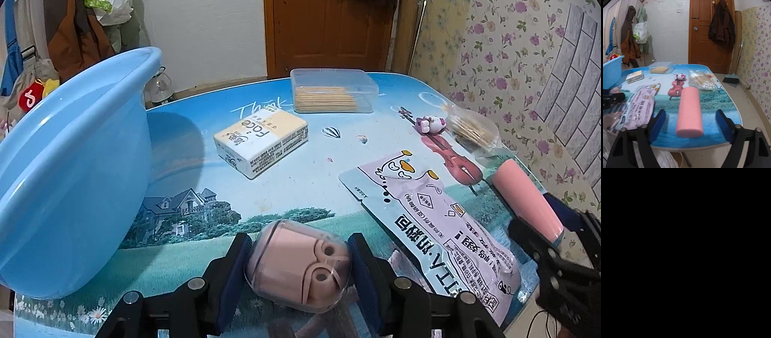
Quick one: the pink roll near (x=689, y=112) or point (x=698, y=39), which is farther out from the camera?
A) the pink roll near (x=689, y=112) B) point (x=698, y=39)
B)
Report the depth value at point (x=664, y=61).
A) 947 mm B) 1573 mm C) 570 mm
B)
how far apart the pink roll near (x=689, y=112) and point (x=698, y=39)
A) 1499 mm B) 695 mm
A)
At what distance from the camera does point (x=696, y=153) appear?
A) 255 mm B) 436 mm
B)
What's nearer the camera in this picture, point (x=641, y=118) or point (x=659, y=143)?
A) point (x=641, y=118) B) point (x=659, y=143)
B)
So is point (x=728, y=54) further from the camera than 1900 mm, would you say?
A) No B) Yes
A)
